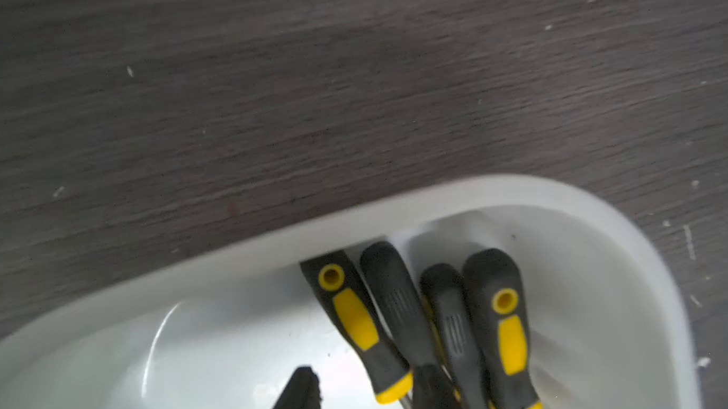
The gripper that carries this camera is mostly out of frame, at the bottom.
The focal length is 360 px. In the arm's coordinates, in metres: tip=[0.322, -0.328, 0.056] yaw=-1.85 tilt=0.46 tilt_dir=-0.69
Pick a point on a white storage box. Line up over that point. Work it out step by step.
White storage box: at (168, 396)
Where the gripper would land: (347, 349)
Error right in the image ≈ -0.058 m
Error up in the image ≈ -0.013 m
Image right, in the arm's axes = (cos(yaw), sin(yaw)) = (cos(-1.85), sin(-1.85)) = (-0.276, -0.961)
Image up, in the arm's axes = (-sin(yaw), cos(yaw)) = (0.961, -0.276)
Move = error right · image right + error up · image up = -0.058 · (-0.276, -0.961) + (-0.013) · (0.961, -0.276) = (0.004, 0.059) m
Target = tip + move = (0.322, -0.328) + (0.004, 0.059) = (0.326, -0.269) m
Length of the move = √(0.004² + 0.059²) = 0.059 m
Lined up before moving (within 0.02 m)? 0.059 ≥ 0.02, so no
